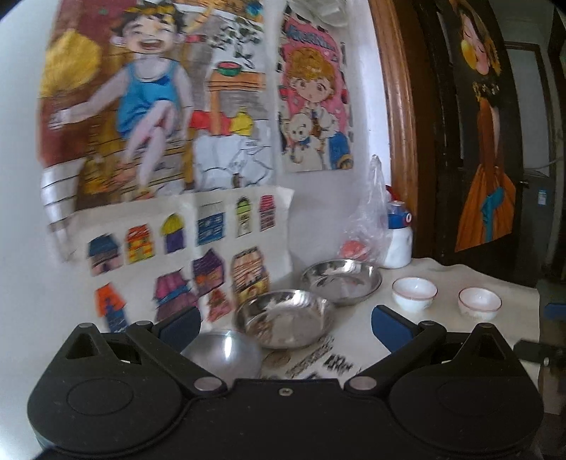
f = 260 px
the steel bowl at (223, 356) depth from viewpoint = 32.1 centimetres
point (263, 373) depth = 32.6 centimetres
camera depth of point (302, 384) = 6.0 centimetres
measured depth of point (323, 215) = 59.7 centimetres
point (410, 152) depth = 61.1 centimetres
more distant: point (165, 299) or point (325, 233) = Point (325, 233)
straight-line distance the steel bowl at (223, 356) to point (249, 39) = 52.4 centimetres
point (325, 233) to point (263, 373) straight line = 37.1 centimetres
